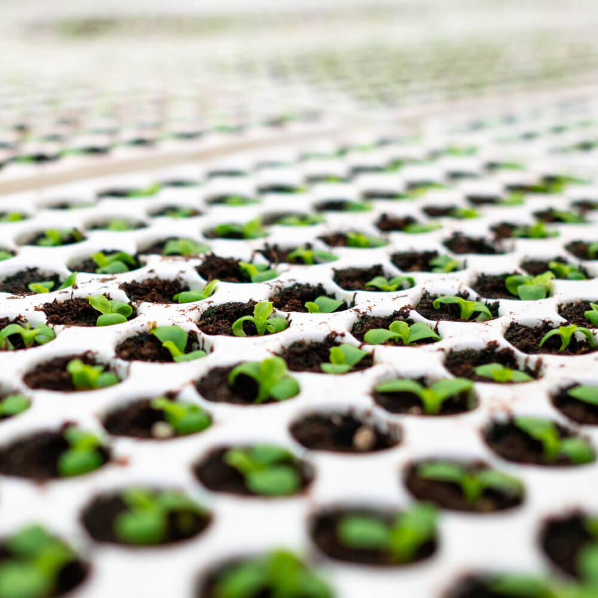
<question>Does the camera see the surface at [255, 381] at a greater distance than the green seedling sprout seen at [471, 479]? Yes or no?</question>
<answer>yes</answer>
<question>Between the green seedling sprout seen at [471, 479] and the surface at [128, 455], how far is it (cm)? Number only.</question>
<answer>8.1</answer>
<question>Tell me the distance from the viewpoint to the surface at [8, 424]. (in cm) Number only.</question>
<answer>22.8</answer>
